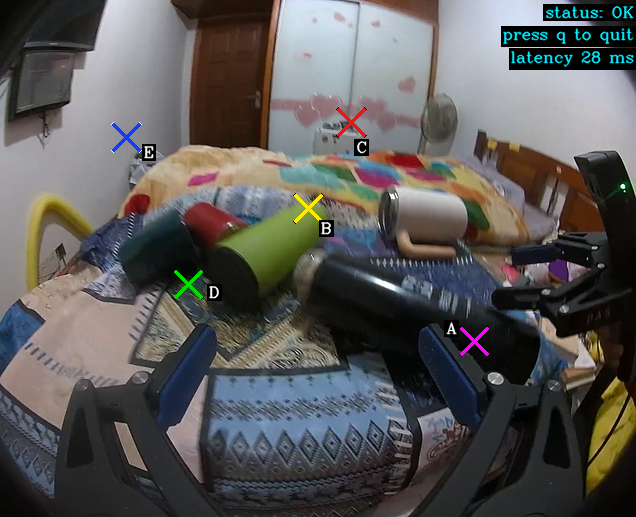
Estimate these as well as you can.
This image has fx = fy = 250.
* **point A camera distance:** 13.5 cm
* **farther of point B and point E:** point E
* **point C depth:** 176.3 cm
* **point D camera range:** 24.3 cm
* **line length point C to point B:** 179.9 cm
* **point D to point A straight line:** 27.4 cm
